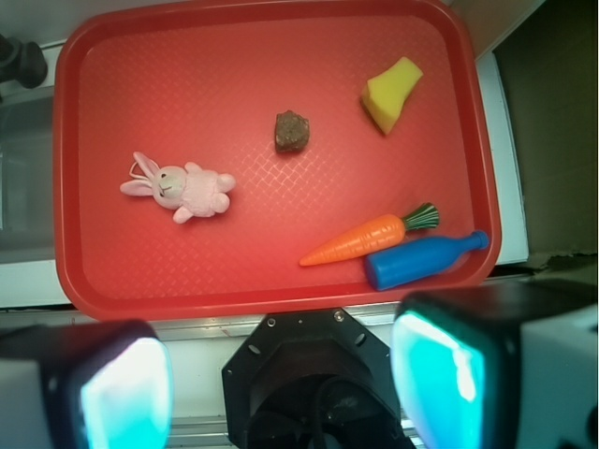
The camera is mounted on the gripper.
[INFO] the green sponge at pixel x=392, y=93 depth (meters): 0.284
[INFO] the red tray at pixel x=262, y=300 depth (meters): 0.273
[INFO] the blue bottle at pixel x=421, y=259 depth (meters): 0.262
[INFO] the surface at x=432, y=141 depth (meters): 0.295
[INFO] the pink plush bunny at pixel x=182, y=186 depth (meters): 0.273
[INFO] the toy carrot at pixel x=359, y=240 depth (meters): 0.274
